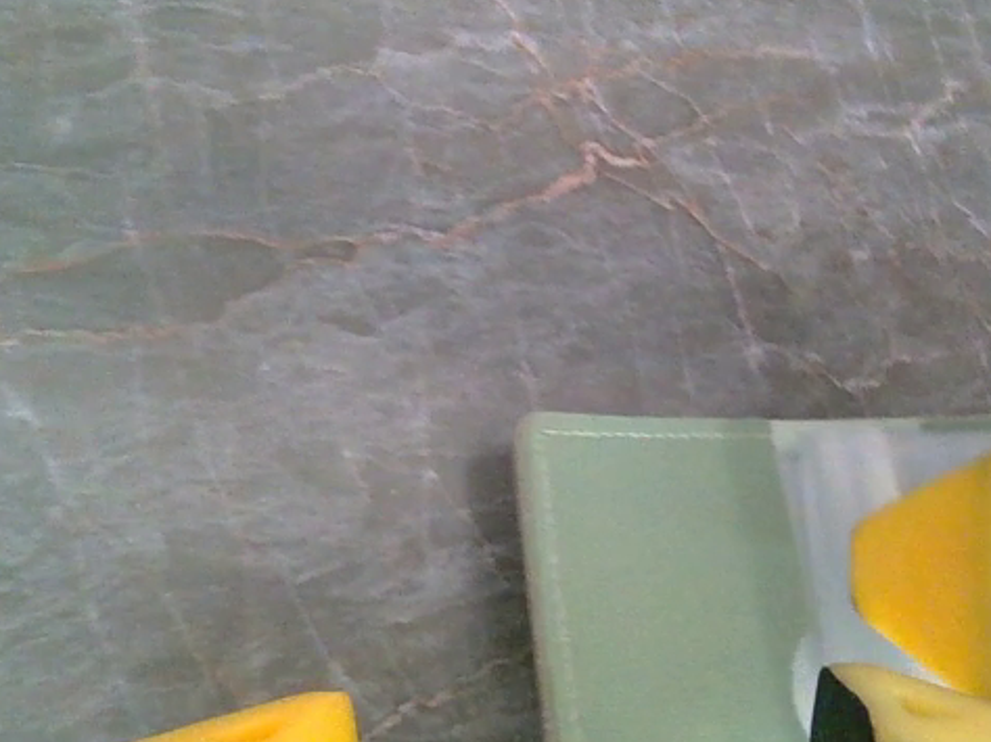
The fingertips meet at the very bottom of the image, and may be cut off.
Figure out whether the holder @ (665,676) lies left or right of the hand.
right
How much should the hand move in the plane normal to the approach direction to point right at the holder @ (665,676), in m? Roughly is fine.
right by 0.02 meters, then down by 0.04 meters
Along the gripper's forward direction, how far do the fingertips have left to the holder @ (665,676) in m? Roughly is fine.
0.05 meters
